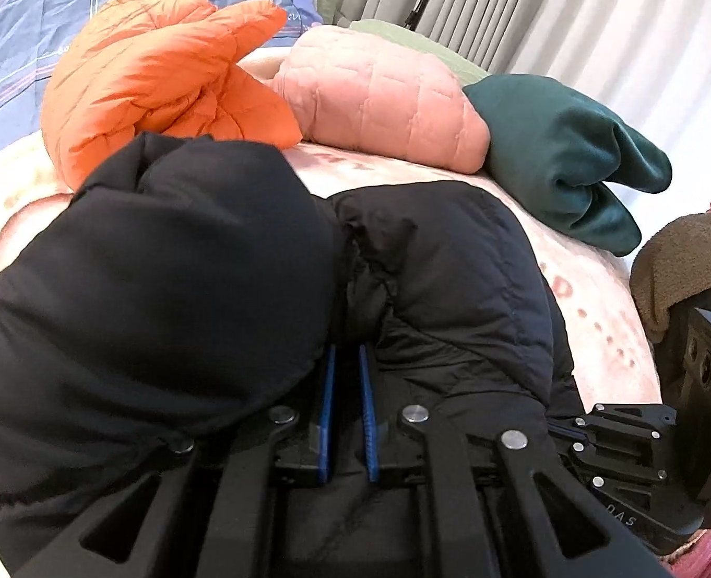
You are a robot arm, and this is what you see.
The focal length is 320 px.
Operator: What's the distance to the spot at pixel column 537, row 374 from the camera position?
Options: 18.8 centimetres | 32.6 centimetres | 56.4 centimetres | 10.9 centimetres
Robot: 10.9 centimetres
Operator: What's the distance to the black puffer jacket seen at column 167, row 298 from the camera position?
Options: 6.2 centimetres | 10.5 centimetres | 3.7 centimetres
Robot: 6.2 centimetres
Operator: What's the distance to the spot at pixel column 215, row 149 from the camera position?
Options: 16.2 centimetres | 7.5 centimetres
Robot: 7.5 centimetres
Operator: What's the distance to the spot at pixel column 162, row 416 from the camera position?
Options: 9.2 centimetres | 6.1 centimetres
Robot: 6.1 centimetres
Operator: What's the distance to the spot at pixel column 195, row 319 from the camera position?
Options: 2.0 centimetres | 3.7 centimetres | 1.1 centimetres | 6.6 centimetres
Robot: 6.6 centimetres
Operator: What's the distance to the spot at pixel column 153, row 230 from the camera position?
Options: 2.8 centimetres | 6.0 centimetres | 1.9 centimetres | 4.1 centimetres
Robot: 6.0 centimetres
